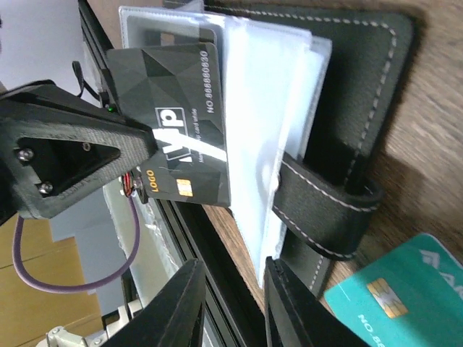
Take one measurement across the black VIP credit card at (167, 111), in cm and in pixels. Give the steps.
True size ≈ 8.3 cm
Opposite edges: (161, 46), (176, 200)
Apparent size = √((176 - 161)² + (200 - 46)²) = 155 px
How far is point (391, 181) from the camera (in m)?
0.08
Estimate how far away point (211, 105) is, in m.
0.13
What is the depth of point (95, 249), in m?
3.27
